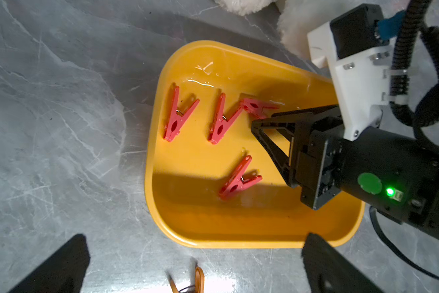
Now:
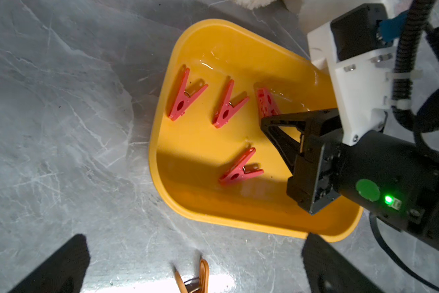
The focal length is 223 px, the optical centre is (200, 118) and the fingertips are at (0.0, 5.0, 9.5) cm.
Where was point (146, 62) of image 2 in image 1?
[138, 71]
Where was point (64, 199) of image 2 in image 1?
[57, 211]
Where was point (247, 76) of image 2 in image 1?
[238, 87]
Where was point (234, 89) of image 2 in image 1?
[226, 102]
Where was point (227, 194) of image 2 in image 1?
[228, 208]
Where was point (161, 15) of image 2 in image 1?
[152, 23]
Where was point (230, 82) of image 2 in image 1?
[221, 95]
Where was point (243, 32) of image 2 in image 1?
[232, 50]
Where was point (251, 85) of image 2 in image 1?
[244, 95]
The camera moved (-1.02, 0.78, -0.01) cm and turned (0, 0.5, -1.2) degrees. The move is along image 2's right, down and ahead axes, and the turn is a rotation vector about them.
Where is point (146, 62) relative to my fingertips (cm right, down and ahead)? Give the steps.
Same point in image 1: (138, 71)
Lens distortion: small
With the camera's turn undone = (138, 71) rotated by (0, -0.5, 1.2) degrees = (137, 70)
Parallax in x = 137 - 146 = -9 px, too small to triangulate
Estimated depth ~ 24.0 cm
Right of the camera ~ -5.9 cm
Down from the camera ~ -5.7 cm
Offset = (right, down, depth) - fingertips = (-5.9, -5.7, 24.0) - (0.0, 5.0, 9.5) = (-5.9, -10.7, 14.5) cm
Between the fingers? no
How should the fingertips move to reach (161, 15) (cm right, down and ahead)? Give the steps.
Same point in image 1: (152, 23)
Lens distortion: small
With the camera's turn undone = (152, 23) rotated by (0, -0.5, 1.2) degrees = (152, 22)
Parallax in x = 152 - 161 = -9 px, too small to triangulate
Estimated depth ~ 25.2 cm
Right of the camera ~ -4.4 cm
Down from the camera ~ -11.0 cm
Offset = (right, down, depth) - fingertips = (-4.4, -11.0, 25.2) - (0.0, 5.0, 9.5) = (-4.4, -16.0, 15.7) cm
Between the fingers? no
